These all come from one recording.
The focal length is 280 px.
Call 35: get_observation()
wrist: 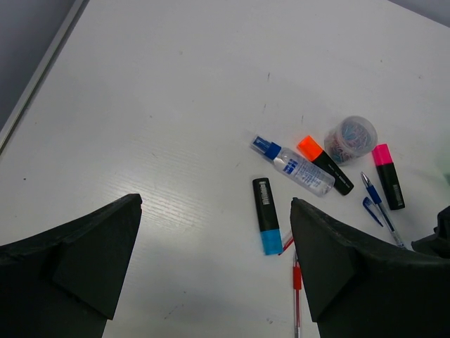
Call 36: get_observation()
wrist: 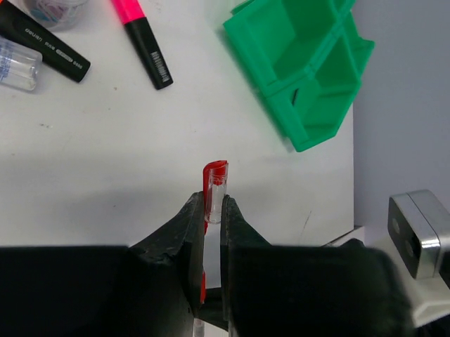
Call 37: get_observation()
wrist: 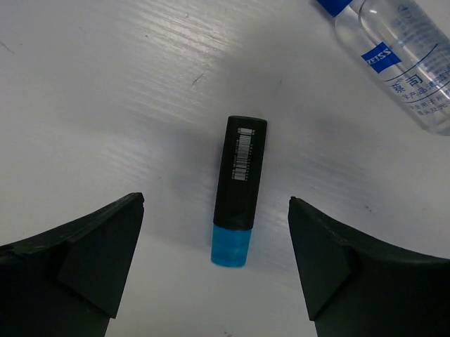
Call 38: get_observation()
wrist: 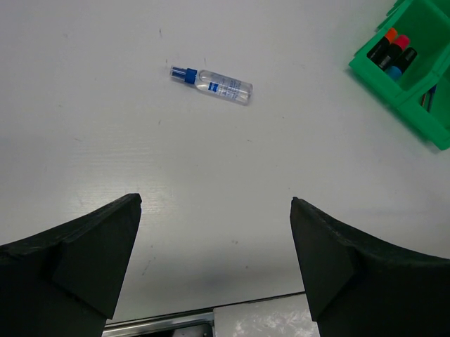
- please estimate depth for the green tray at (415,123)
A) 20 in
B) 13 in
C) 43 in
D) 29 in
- A
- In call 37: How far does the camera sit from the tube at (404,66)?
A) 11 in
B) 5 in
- B
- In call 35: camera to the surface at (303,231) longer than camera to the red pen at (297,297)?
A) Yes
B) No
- B
